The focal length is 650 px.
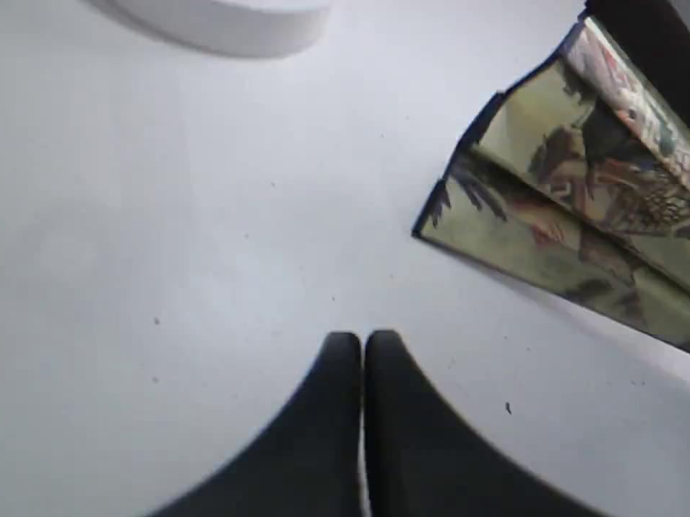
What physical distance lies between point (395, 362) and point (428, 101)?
0.341 meters

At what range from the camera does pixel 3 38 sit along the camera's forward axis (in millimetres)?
313

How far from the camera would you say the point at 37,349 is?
0.752 feet

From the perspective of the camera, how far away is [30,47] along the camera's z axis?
1.039 ft

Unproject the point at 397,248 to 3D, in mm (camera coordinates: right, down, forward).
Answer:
(26, -5, 320)

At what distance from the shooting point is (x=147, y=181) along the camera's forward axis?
0.292m

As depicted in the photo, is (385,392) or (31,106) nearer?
(385,392)

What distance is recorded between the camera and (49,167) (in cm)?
27.7

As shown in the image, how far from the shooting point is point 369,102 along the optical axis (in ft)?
1.295

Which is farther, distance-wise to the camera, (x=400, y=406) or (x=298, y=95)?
(x=298, y=95)

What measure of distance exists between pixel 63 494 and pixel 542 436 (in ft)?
0.602

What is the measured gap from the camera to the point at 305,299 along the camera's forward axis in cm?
28.2

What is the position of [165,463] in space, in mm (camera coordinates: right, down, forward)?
(-59, 67, 222)

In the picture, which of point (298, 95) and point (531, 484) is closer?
point (531, 484)

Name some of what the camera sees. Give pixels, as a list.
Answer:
- fan (595, 210)

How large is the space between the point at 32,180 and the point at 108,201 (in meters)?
0.030

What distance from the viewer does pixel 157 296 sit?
25.9 cm

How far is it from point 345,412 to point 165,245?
20.4 cm
